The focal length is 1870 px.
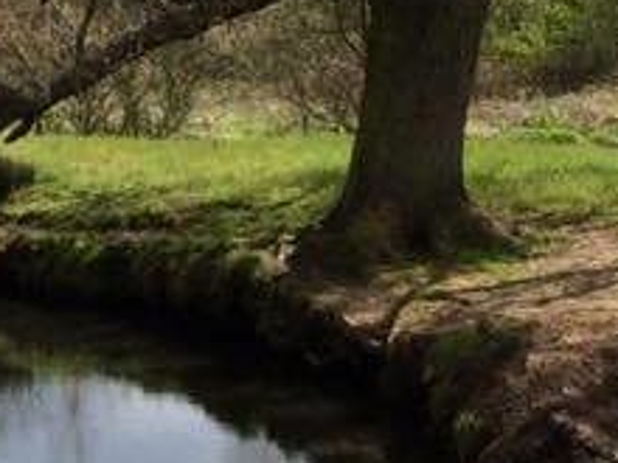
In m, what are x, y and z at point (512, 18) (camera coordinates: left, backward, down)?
(-4.28, -41.07, -4.55)

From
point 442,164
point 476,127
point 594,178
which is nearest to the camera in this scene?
point 442,164

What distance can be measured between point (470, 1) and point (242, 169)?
7.07m

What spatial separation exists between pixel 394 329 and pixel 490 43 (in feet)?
80.3

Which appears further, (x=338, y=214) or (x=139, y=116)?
(x=139, y=116)

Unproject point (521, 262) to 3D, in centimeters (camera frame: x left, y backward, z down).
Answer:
(-203, -1859, 30)

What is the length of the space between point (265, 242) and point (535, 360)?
721 cm

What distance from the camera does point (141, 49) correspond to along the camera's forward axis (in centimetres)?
1685

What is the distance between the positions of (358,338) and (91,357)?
4.03m

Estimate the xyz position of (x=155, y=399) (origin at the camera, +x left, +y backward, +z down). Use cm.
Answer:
(147, -1804, 163)

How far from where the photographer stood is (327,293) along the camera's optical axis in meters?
18.7

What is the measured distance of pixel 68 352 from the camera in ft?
68.3

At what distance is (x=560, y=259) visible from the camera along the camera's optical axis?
18.5m

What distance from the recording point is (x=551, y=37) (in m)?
41.5

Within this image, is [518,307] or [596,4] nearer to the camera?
[518,307]

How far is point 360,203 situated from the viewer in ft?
64.1

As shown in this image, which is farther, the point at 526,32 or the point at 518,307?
the point at 526,32

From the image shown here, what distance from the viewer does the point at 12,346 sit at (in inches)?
836

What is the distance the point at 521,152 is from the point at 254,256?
20.3ft

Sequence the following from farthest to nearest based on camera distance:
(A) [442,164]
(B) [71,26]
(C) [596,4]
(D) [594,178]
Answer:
(C) [596,4] → (B) [71,26] → (D) [594,178] → (A) [442,164]

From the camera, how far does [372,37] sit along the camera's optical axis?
19.4 m

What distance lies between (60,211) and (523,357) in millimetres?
12099

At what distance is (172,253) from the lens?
22584 millimetres
